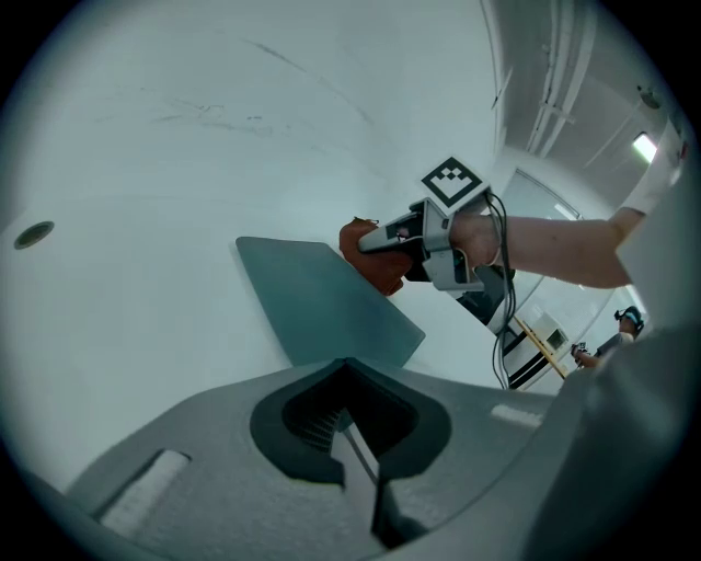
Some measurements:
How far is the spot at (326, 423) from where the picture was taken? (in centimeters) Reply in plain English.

The spot at (326, 423) is at a depth of 8.1 centimeters.

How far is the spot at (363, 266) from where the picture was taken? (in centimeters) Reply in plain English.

The spot at (363, 266) is at a depth of 25.5 centimeters.

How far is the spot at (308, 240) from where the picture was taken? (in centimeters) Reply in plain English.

The spot at (308, 240) is at a depth of 29.0 centimeters.

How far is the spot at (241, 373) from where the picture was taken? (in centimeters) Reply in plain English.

The spot at (241, 373) is at a depth of 8.6 centimeters.

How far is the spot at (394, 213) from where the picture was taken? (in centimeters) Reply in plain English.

The spot at (394, 213) is at a depth of 73.2 centimeters.

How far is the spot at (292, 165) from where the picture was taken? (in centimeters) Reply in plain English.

The spot at (292, 165) is at a depth of 31.9 centimeters.

